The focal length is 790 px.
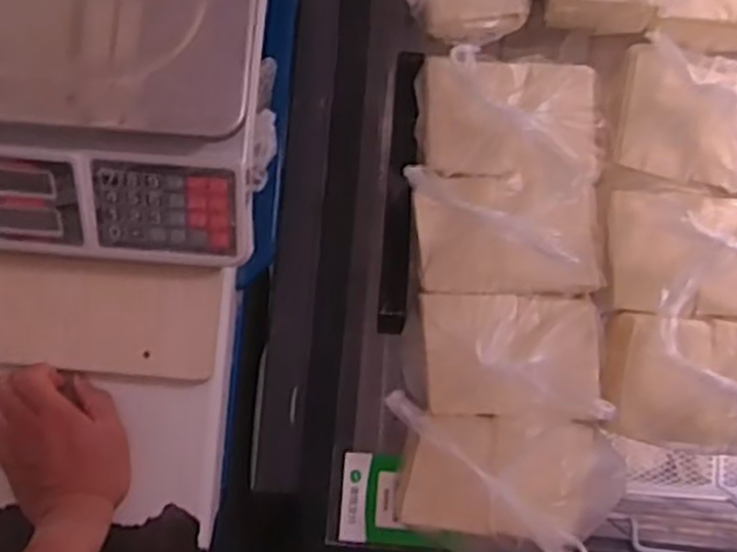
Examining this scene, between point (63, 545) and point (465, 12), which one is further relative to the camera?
point (465, 12)

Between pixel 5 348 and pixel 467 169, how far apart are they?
1.435ft

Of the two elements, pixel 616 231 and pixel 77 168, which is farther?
pixel 616 231

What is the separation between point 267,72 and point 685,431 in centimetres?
49.5

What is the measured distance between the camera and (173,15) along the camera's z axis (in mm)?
633

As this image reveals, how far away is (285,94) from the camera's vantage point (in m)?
0.76

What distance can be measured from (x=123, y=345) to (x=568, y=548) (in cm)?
41.4

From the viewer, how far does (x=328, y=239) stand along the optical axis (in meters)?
0.77

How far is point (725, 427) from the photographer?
0.66 metres

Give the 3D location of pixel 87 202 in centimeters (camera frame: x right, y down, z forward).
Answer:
(-23.0, -5.9, 64.9)

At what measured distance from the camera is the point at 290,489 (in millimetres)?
740

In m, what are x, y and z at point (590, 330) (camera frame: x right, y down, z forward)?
(0.196, 0.049, 0.703)

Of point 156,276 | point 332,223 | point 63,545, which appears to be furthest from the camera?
point 332,223

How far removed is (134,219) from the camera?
658 millimetres

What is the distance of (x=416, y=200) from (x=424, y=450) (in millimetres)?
224

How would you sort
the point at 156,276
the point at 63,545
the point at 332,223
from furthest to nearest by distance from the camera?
the point at 332,223 > the point at 156,276 > the point at 63,545

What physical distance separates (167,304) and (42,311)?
10.7 centimetres

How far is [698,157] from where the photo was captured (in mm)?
709

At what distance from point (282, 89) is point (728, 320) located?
46.4 cm

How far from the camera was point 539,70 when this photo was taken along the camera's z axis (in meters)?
0.74

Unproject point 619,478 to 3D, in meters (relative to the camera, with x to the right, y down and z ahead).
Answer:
(0.227, 0.184, 0.717)

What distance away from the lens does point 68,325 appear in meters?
0.68
